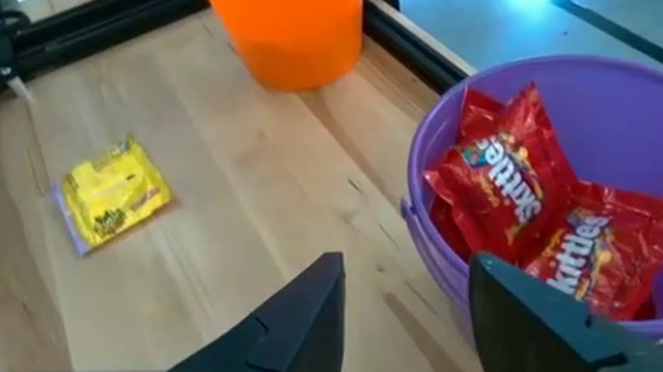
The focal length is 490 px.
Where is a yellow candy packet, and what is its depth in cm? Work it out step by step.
Pixel: (112, 190)
Edges: (65, 219), (154, 167)
Span in the image = √((154 − 65)² + (219 − 167)²) = 103 px
Real span ≈ 7.3 cm
Depth = focal length × real span ÷ span in the image = 490 × 7.3 ÷ 103 = 34.7 cm
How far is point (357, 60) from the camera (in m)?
0.450
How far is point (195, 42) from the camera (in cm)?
49.8
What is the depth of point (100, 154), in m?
0.408
